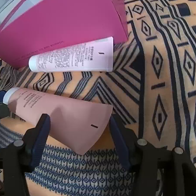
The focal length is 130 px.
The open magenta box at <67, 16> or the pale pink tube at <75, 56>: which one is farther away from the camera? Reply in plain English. The pale pink tube is further.
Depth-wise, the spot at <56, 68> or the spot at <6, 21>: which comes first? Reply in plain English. The spot at <56, 68> is nearer.
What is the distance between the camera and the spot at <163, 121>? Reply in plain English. The spot at <163, 121> sits about 11.0 cm away.
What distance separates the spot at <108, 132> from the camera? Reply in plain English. Estimated at 13.1 cm.
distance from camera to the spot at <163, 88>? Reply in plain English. The depth is 12.5 cm.
